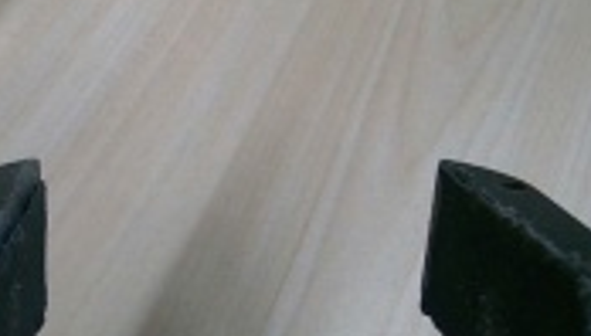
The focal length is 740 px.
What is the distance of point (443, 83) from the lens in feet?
0.63

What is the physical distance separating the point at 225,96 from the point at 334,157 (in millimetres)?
29

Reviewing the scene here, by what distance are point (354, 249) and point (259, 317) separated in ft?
0.09

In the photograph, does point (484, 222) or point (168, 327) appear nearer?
point (484, 222)

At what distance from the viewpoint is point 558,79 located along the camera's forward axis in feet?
0.67

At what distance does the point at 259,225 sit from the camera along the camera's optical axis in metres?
0.16

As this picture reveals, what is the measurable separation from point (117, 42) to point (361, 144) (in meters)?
0.06

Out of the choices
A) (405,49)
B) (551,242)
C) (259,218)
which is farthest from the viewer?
(405,49)

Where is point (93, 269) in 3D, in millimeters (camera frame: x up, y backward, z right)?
(-21, -146, -41)

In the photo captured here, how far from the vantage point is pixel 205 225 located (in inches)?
6.18

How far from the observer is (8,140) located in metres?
0.15

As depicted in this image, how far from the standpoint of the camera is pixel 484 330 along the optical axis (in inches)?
3.61

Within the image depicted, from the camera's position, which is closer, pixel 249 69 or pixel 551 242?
pixel 551 242

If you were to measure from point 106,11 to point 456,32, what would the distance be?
0.295 feet

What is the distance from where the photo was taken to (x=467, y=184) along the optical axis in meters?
0.10

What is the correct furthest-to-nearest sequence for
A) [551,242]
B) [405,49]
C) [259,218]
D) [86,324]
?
[405,49], [259,218], [86,324], [551,242]

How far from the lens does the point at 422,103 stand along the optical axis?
0.19m

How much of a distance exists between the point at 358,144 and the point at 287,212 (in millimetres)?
26

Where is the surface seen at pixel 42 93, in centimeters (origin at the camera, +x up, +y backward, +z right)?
(1.7, -15.7, -5.6)

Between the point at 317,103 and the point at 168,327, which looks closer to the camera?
the point at 168,327

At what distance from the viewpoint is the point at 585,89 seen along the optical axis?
0.669ft

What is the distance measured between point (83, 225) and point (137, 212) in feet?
0.04

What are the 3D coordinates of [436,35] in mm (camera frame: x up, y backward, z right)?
(34, -197, 35)
